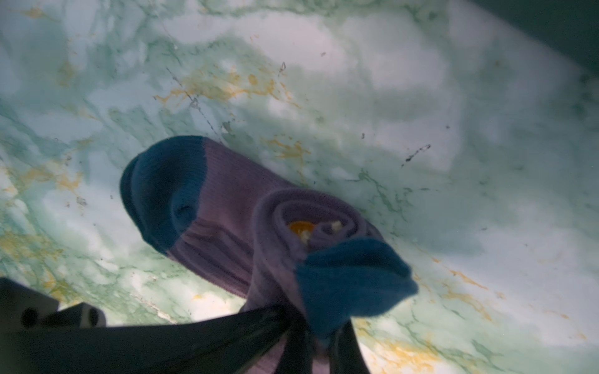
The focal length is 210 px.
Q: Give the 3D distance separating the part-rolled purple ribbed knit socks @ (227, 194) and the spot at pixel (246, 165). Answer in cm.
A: roughly 1.8 cm
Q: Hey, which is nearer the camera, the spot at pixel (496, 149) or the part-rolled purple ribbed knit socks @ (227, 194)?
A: the spot at pixel (496, 149)
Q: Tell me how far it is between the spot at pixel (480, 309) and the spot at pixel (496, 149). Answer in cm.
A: roughly 7.7 cm
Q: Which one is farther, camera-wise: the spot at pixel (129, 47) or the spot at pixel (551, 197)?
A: the spot at pixel (129, 47)
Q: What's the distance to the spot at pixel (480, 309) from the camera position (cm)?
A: roughly 10.7 cm
